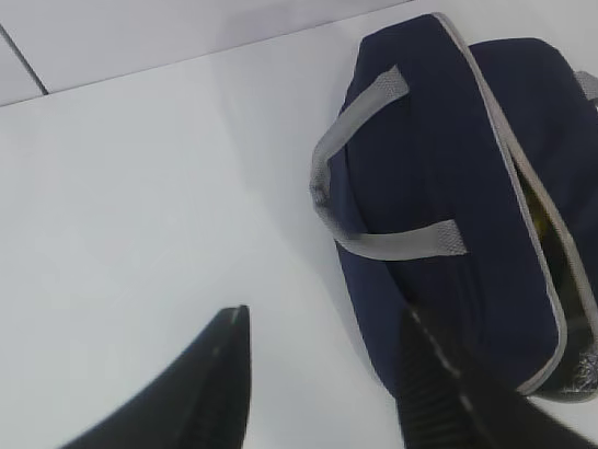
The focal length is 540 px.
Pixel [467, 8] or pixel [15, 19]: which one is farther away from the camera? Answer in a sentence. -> Of pixel [467, 8] and pixel [15, 19], the one farther from the camera is pixel [467, 8].
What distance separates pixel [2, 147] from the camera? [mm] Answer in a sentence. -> Pixel [2, 147] appears at a camera distance of 508 mm.
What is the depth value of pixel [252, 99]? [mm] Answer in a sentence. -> Seen from the camera, pixel [252, 99] lies at a depth of 538 mm.
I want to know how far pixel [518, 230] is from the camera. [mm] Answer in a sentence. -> Looking through the camera, pixel [518, 230] is about 252 mm away.
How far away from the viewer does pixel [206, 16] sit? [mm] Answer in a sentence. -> Pixel [206, 16] appears at a camera distance of 491 mm.
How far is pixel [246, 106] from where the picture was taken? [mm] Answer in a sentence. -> From where the picture was taken, pixel [246, 106] is about 535 mm away.
